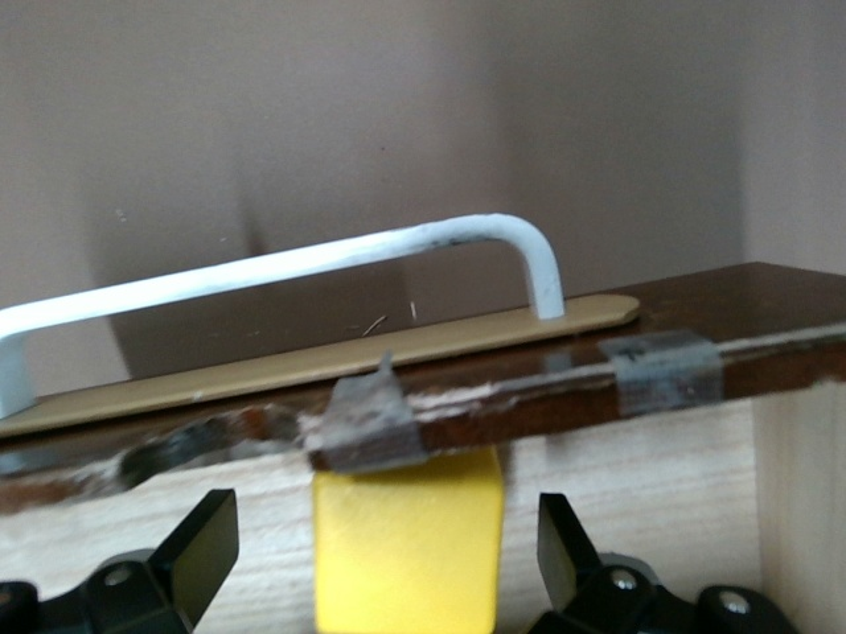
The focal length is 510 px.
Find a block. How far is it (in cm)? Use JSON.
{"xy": [406, 540], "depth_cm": 15.1}
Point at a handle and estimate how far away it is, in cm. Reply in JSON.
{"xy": [304, 258], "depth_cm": 14.3}
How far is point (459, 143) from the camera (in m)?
0.265
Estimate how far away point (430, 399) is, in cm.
12.0
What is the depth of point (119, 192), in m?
0.274
